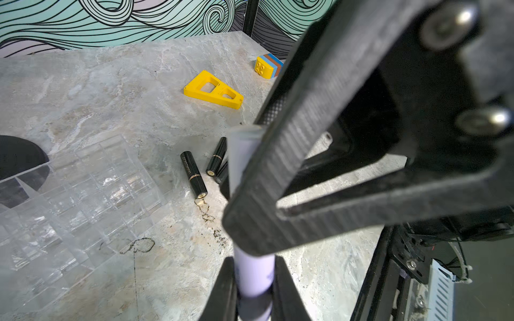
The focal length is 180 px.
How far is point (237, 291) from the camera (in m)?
0.07
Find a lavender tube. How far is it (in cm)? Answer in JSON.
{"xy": [254, 280], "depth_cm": 6.4}
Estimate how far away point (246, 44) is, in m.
0.65
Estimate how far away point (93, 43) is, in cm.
44.1
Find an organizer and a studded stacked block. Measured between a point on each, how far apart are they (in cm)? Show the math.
Organizer: at (83, 180), depth ≈ 26.0 cm
Studded stacked block: at (268, 65), depth ≈ 53.6 cm
Difference across the image ≈ 41.5 cm
Depth difference = 53.6 - 26.0 = 27.6 cm
Distance = √(difference across the image² + depth difference²) = √(41.5² + 27.6²) = 49.8 cm
